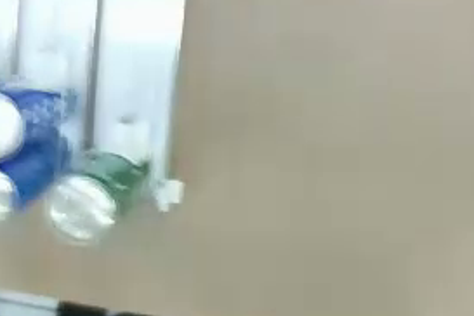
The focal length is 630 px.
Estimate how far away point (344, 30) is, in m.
0.512
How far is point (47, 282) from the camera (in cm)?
60.6
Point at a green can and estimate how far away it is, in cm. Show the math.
Location: (87, 200)
Edge pixels: (74, 169), (120, 214)
Span in pixels = √((120 − 74)² + (214 − 169)²) = 64 px
Actual span ≈ 4.4 cm
Depth = focal length × actual span / span in pixels = 630 × 4.4 / 64 = 43.3 cm
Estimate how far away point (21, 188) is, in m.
0.446
